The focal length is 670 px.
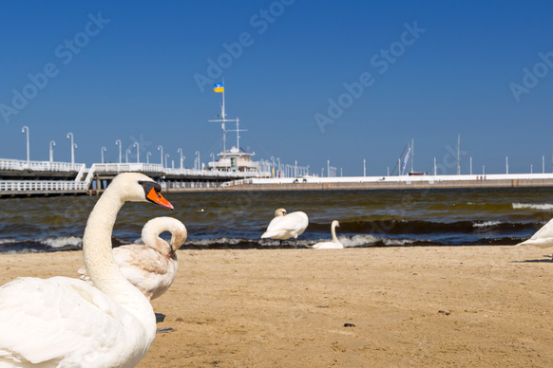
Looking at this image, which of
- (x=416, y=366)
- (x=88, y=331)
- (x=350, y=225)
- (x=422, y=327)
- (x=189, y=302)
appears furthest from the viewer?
(x=350, y=225)

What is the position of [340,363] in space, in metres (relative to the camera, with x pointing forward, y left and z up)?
(4.97, -0.48, -1.35)

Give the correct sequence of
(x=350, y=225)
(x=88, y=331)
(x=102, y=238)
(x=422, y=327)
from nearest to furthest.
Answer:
(x=88, y=331) < (x=102, y=238) < (x=422, y=327) < (x=350, y=225)

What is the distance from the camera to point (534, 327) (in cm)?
600

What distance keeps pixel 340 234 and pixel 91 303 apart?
17.4m

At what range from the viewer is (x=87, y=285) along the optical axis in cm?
356

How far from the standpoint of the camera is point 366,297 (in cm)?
784

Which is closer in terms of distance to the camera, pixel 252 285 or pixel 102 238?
pixel 102 238

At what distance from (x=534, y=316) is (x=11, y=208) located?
115 feet

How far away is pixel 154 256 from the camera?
6518 millimetres

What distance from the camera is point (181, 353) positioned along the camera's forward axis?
18.1ft

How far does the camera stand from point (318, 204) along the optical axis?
44145 mm

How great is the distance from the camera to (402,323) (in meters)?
6.27

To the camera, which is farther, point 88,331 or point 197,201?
point 197,201

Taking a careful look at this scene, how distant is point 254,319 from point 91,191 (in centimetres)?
6938

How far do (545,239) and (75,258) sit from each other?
864cm

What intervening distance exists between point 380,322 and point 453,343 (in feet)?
3.37

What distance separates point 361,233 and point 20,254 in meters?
10.6

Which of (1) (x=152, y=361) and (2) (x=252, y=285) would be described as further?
(2) (x=252, y=285)

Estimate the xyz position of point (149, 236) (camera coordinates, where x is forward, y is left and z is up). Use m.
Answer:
(7.20, 1.34, -0.57)

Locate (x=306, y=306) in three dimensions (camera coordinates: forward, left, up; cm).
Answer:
(733, -33, -136)

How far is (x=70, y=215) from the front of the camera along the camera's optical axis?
94.4 feet

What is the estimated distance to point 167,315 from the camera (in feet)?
23.5
